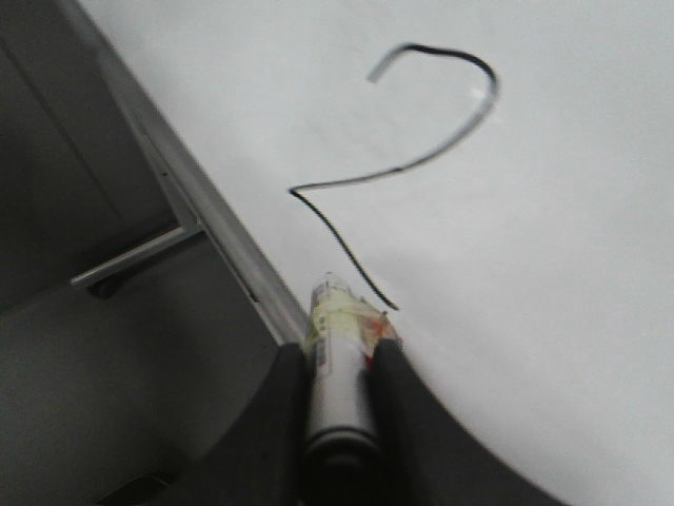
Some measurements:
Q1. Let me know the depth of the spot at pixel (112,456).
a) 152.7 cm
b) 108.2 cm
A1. b

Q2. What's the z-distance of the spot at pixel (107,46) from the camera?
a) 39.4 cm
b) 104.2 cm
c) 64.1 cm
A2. a

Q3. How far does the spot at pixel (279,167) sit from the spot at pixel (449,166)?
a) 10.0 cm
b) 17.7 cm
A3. a

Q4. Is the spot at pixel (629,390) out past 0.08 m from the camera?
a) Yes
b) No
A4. a

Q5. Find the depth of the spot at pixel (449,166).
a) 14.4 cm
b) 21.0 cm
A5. b

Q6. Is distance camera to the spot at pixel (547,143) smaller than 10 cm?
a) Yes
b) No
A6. b

